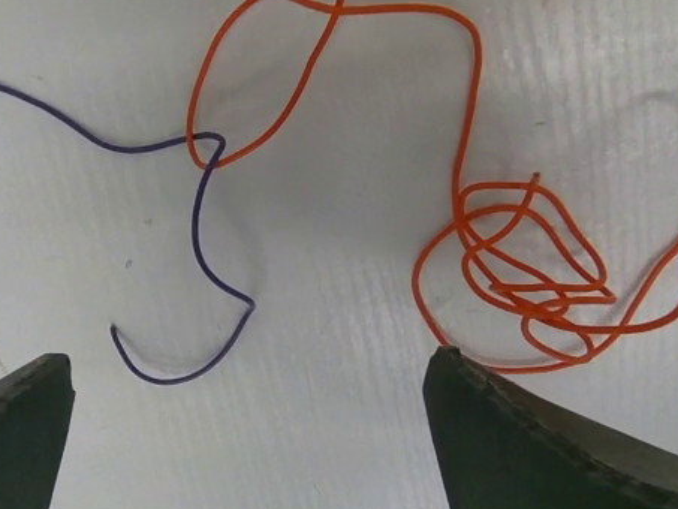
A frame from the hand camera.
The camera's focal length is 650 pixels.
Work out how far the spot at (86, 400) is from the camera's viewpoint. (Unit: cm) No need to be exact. Approximately 23 cm.
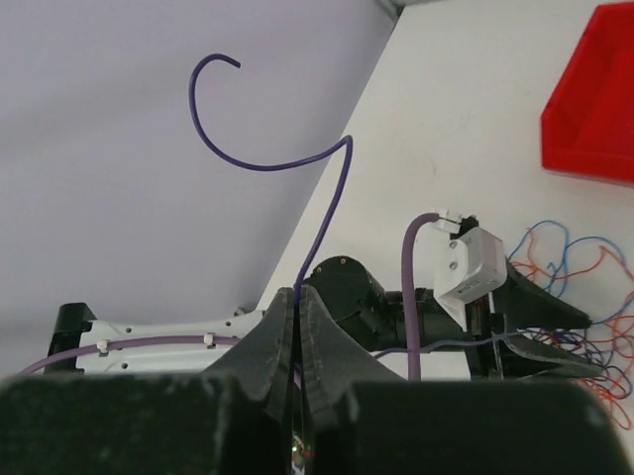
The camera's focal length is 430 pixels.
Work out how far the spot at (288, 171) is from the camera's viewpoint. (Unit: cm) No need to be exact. Approximately 89 cm.
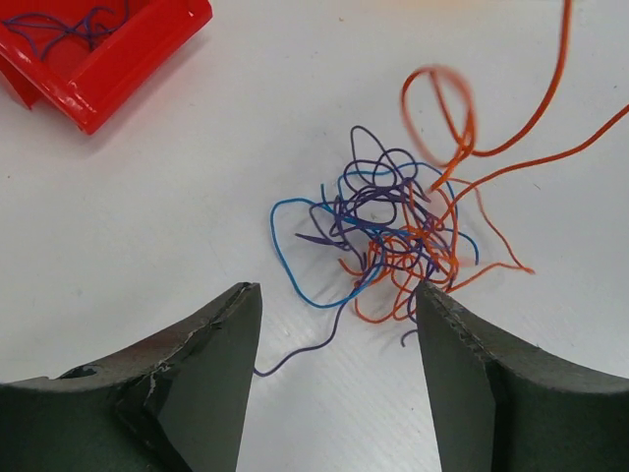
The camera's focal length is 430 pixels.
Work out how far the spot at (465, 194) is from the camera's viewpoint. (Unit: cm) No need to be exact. Approximately 32 cm.
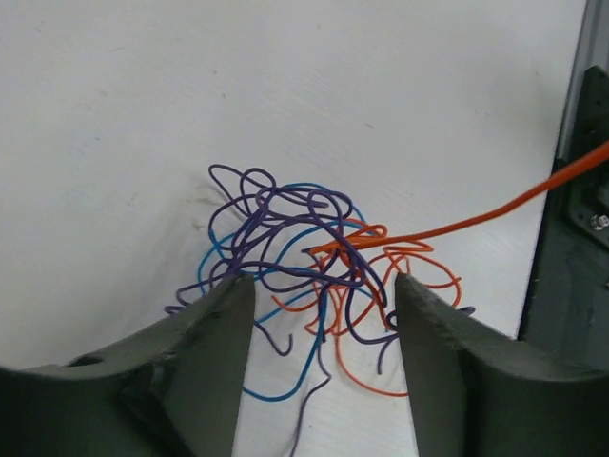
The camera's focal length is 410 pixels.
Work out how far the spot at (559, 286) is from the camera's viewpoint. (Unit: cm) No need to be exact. Approximately 33 cm.
